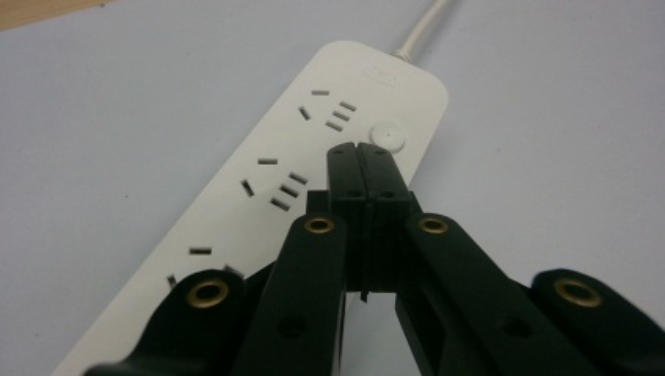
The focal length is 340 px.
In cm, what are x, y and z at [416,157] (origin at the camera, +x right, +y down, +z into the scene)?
(3.5, -1.3, 14.2)

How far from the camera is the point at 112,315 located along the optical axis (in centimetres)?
10.6

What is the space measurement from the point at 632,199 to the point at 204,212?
0.205 m

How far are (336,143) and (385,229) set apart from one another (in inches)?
2.63

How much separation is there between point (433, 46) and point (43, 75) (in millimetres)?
230

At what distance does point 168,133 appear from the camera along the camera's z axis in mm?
175

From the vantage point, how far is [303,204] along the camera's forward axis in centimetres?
12.9

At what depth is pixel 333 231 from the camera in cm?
7.5

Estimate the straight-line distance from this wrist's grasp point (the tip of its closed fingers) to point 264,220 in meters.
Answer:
0.038

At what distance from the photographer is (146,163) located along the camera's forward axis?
6.53 inches

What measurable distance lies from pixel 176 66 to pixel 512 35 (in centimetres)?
21.7

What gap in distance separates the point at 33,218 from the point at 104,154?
4.0 centimetres

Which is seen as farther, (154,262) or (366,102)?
(366,102)

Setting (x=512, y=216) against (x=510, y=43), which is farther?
(x=510, y=43)

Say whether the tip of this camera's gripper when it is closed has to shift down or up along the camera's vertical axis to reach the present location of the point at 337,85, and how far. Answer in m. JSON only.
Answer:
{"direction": "up", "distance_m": 0.050}

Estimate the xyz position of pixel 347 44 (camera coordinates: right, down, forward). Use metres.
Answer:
(0.007, -0.072, 0.171)

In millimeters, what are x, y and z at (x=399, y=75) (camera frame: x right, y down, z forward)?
(32, -54, 163)

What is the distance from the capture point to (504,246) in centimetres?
15.7

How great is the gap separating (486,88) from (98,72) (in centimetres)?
22.6

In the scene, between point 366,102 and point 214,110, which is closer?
point 366,102

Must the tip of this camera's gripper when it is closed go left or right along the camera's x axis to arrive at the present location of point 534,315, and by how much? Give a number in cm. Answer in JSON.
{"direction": "right", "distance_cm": 2.2}

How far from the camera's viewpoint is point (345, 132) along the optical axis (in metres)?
0.145

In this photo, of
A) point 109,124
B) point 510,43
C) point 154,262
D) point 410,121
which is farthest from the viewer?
point 510,43

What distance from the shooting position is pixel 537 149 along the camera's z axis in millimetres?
184

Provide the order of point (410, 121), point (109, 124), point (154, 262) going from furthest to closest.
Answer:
point (109, 124) > point (410, 121) > point (154, 262)

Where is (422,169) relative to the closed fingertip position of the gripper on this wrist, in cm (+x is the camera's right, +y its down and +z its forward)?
(3.6, -1.1, 6.4)

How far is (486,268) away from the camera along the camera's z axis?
64 millimetres
